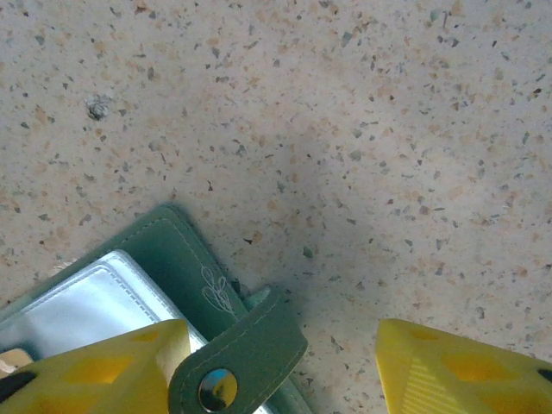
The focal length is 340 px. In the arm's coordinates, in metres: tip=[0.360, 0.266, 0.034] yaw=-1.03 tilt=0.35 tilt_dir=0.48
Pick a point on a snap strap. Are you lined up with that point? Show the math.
Snap strap: pixel (231, 363)
Going straight down, the gripper lands at: (282, 332)
Offset right in the picture ≈ -0.013 m
Offset up in the picture ≈ 0.000 m
Picture right, in the arm's axes = (cos(yaw), sin(yaw)) = (cos(-1.03), sin(-1.03)) = (0.515, -0.857)
Picture up, in the arm's axes = (-sin(yaw), cos(yaw)) = (0.857, 0.515)
Move = offset right × picture right + offset up × picture up = -0.013 × (0.515, -0.857) + 0.000 × (0.857, 0.515) = (-0.007, 0.011) m
New position = tip + move = (0.360, 0.266) + (-0.007, 0.011) = (0.353, 0.277) m
Distance to move = √((-0.007)² + 0.011²) = 0.013 m
Lined up (within 0.02 m)? 0.013 < 0.02, so yes
